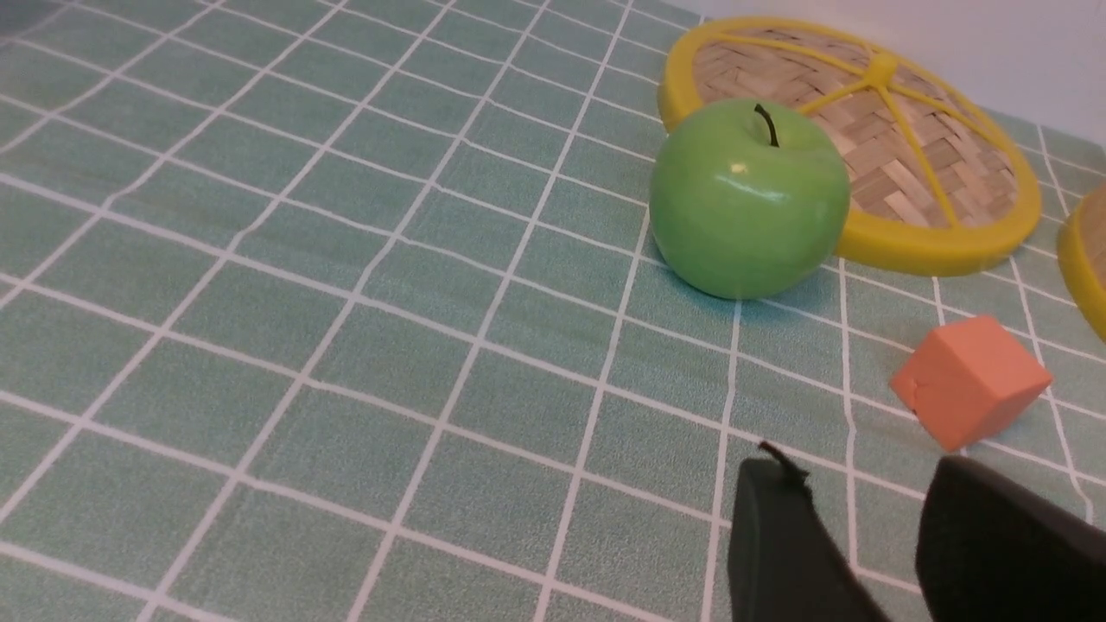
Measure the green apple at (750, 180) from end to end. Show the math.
Physical span: about 7.8 cm
Edge pixels: (740, 298), (758, 101)
Span in the image = sqrt((758 - 740)^2 + (298 - 101)^2) = 198 px
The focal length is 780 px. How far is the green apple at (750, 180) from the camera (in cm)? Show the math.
Distance from the camera = focal length * physical span / span in the image = 780 * 7.8 / 198 = 30.7 cm
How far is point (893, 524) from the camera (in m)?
0.276
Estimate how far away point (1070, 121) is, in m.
0.528
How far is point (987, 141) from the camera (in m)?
0.447
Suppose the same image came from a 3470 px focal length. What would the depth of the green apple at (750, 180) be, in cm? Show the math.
Distance from the camera = focal length * physical span / span in the image = 3470 * 7.8 / 198 = 136.7 cm
